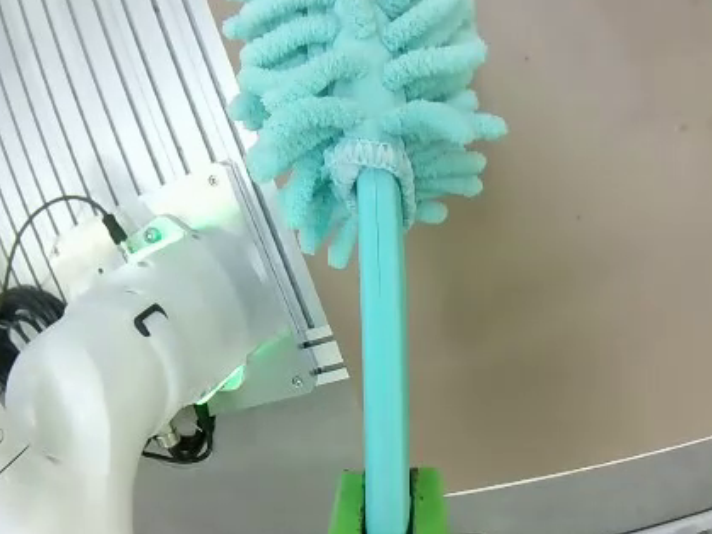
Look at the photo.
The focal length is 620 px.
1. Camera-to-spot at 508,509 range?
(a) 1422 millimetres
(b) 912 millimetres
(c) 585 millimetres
(a) 1422 millimetres
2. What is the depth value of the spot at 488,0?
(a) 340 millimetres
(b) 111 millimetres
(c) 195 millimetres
(a) 340 millimetres
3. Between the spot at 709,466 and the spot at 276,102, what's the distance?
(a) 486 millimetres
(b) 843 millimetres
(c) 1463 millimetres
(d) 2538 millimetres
(c) 1463 millimetres
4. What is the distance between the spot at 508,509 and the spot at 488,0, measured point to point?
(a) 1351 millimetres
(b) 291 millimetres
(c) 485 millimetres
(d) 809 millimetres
(a) 1351 millimetres
